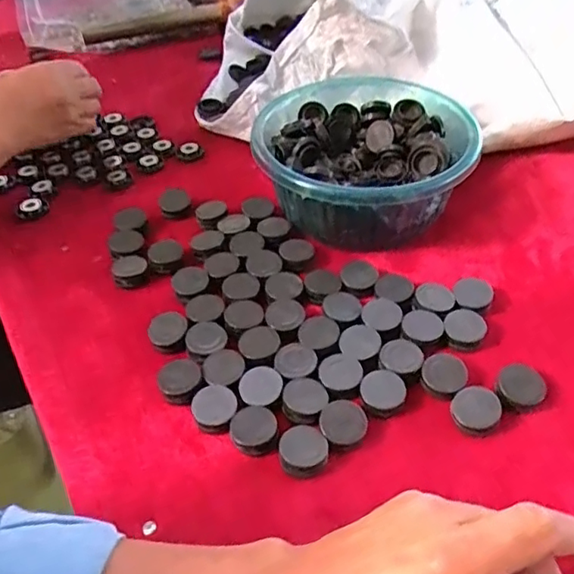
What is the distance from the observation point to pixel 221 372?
1.404 ft

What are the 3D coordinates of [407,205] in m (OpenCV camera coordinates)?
(0.104, -0.071, 0.495)

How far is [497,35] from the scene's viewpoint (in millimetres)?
687

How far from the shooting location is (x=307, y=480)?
380 mm

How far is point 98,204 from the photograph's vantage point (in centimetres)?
61.9

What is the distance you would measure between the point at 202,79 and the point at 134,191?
0.343 metres

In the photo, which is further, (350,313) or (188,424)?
(350,313)

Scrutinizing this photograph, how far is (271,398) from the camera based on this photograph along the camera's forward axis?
41.3cm

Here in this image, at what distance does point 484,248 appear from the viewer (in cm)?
53.9

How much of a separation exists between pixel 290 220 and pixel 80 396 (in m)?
0.242

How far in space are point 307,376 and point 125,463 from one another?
0.465 ft

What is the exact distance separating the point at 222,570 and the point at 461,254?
0.364 meters

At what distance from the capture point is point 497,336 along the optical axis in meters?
0.452

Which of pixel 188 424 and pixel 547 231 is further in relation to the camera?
pixel 547 231

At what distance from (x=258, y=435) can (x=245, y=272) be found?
0.159 metres

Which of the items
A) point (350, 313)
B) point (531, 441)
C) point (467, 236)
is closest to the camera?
point (531, 441)

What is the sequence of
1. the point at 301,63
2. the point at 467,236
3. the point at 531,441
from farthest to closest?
1. the point at 301,63
2. the point at 467,236
3. the point at 531,441

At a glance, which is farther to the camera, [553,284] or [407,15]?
[407,15]

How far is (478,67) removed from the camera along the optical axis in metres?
0.710

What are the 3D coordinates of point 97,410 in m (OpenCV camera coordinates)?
(-0.143, 0.093, 0.430)

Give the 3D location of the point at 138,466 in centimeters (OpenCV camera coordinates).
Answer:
(-10.2, 12.3, 39.2)

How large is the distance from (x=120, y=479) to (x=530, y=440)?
0.926 feet

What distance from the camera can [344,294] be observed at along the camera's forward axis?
0.486 m
